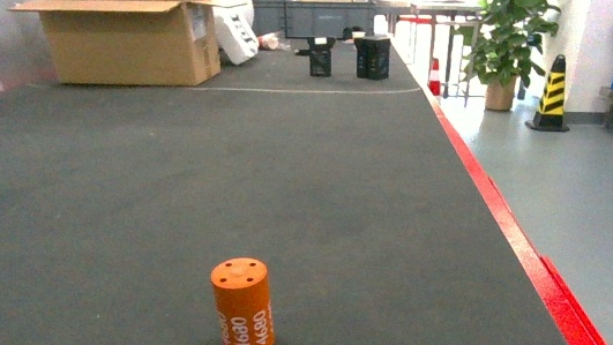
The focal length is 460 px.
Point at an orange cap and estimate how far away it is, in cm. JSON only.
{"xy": [243, 309], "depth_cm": 36.1}
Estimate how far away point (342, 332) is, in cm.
42.4
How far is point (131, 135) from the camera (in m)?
0.989
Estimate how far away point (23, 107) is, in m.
1.204
